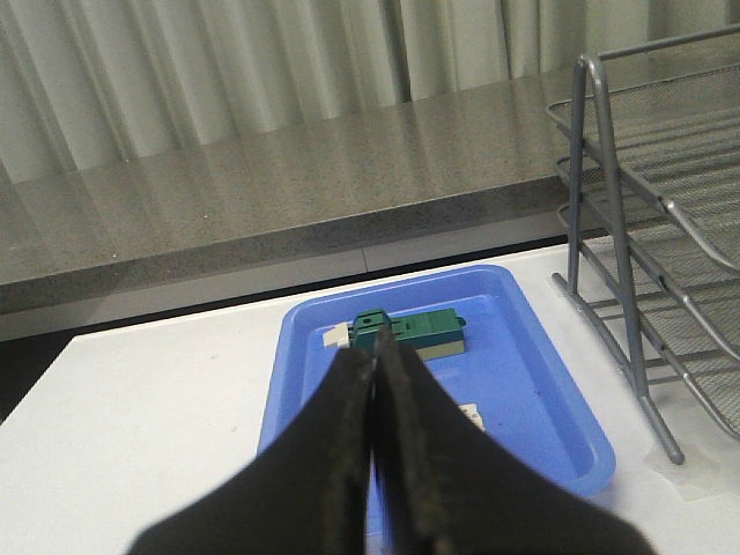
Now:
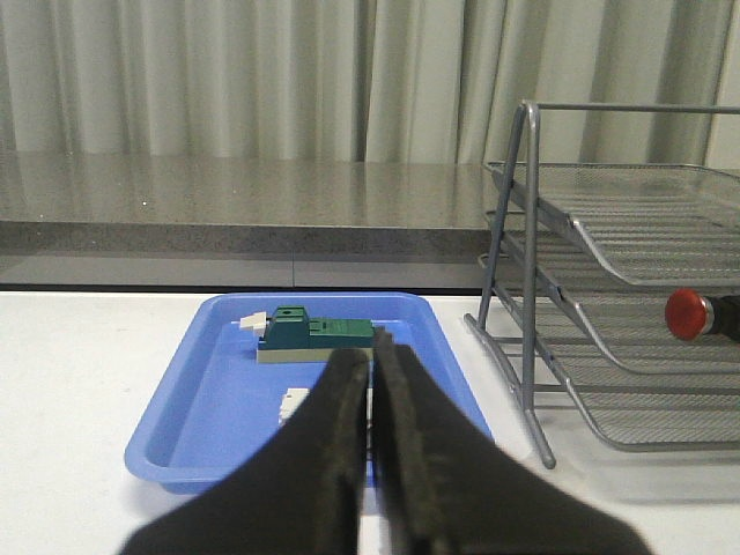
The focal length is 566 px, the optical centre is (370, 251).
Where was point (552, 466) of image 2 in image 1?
[680, 461]
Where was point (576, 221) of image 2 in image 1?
[670, 205]
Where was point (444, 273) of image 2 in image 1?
[521, 228]
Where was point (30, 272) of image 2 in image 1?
[120, 308]
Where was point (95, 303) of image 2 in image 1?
[185, 329]
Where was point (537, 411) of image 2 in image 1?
[651, 388]
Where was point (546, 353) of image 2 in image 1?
[655, 340]
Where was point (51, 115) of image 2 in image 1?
[99, 127]
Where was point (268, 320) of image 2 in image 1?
[350, 330]
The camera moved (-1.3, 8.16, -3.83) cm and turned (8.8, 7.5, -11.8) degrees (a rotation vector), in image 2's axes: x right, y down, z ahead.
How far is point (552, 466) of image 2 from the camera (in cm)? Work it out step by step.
Match in image 1: (680, 461)
Lens distortion: small
Without the rotation = (680, 461) rotated by (-8.8, -7.5, 11.8) degrees = (552, 605)
Shift in y = 605 − 466 = 139 px
Pixels from centre = 605 − 251 = 354 px
Depth = (focal length × move down − pixels from centre × move ahead) / shift = (566 × 8.16 − 354 × (-3.83)) / 139 = (4618.56 − (-1355.82)) / 139 = 5974.38 / 139 = 43.0 cm
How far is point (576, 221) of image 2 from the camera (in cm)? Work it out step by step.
Match in image 1: (670, 205)
Lens distortion: small
Without the rotation = (670, 205) rotated by (-8.8, -7.5, 11.8) degrees = (577, 344)
Shift in y = 344 − 221 = 123 px
Pixels from centre = 344 − 251 = 93 px
Depth = (focal length × move down − pixels from centre × move ahead) / shift = (566 × 8.16 − 93 × (-3.83)) / 123 = (4618.56 − (-356.19)) / 123 = 4974.75 / 123 = 40.4 cm
